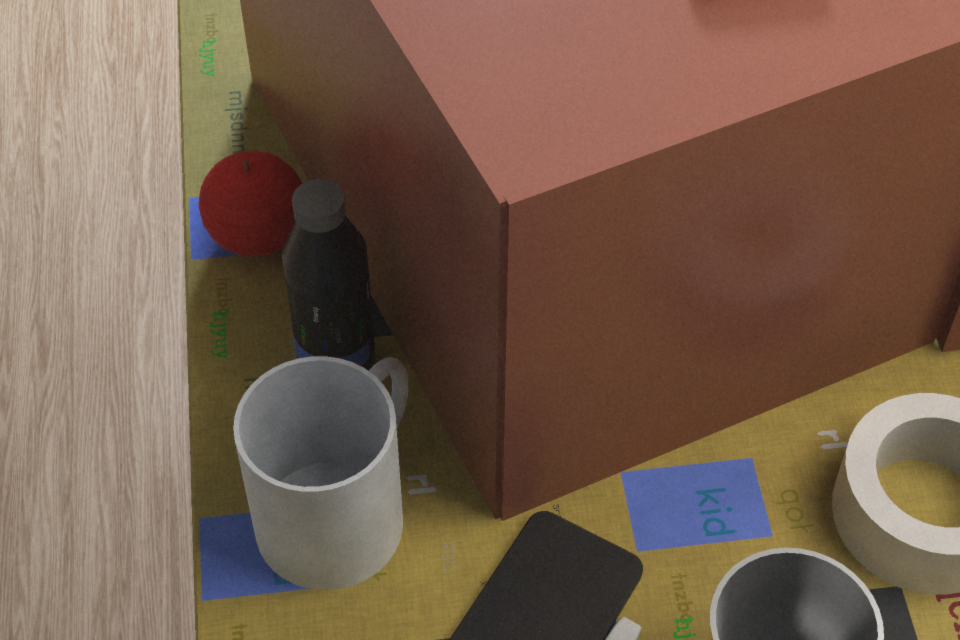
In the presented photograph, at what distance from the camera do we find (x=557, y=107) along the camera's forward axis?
828mm

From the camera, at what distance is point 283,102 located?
1173 mm

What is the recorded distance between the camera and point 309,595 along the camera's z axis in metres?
0.99

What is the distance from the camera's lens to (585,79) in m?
0.84

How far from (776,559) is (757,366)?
16.3cm

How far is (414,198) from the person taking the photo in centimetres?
93.3

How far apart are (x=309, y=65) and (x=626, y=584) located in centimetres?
37.6

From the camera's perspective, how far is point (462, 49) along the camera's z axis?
852 millimetres

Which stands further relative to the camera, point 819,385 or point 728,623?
point 819,385

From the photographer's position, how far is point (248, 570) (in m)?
1.00

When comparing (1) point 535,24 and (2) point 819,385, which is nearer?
(1) point 535,24

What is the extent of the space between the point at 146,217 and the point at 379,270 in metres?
1.05

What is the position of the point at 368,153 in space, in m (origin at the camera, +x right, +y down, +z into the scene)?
(-0.066, -0.098, 0.996)

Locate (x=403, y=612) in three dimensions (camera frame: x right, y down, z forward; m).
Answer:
(-0.045, 0.172, 0.987)

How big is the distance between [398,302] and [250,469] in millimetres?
186

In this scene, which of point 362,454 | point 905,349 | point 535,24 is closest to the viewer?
point 535,24

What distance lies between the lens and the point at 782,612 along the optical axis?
0.93 metres
